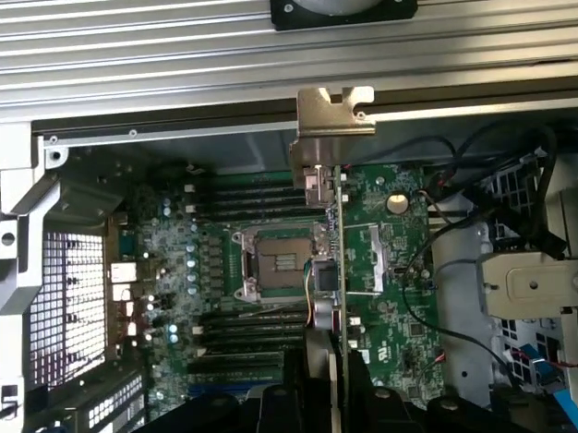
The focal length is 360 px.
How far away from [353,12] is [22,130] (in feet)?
1.101

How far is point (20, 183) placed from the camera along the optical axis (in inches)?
8.72

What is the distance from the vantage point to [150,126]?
0.719 ft

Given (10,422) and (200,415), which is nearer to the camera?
(200,415)

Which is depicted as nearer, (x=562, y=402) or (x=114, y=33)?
(x=562, y=402)

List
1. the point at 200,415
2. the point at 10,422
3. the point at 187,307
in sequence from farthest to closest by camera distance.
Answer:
the point at 187,307 → the point at 10,422 → the point at 200,415

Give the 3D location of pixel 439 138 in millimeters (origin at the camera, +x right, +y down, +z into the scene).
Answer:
(112, -59, 271)

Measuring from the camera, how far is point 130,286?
13.18 inches

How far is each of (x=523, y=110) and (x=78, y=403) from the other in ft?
1.145

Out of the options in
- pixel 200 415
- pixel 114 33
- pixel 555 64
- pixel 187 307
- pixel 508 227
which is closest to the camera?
pixel 200 415

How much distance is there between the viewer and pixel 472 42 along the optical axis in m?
0.392

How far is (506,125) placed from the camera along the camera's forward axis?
0.801 feet

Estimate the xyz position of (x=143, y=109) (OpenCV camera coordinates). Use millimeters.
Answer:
(-161, -118, 401)

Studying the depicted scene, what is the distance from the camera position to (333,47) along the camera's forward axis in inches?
15.76

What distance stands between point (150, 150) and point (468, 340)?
314 mm

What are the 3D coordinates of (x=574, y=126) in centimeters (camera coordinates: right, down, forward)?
(20.2, -6.4, 25.6)

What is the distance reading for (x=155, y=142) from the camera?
235 millimetres

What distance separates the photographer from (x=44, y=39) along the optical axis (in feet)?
1.366

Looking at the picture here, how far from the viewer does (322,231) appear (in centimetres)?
35.4

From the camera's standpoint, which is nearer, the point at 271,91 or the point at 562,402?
the point at 562,402

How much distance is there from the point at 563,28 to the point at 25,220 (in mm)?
529

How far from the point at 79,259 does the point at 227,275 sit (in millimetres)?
129

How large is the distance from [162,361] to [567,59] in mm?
521
